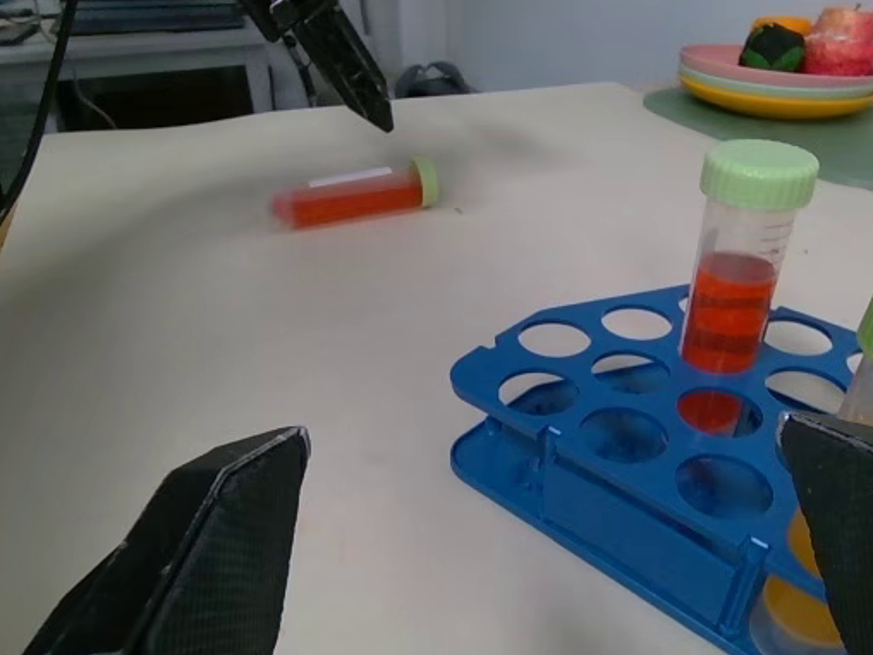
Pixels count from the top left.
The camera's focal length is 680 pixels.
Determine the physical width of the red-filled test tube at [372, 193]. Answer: ~3.2 centimetres.
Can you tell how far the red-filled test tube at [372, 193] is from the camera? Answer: ~45.9 centimetres.
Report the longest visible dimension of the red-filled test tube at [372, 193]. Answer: ~11.2 centimetres.
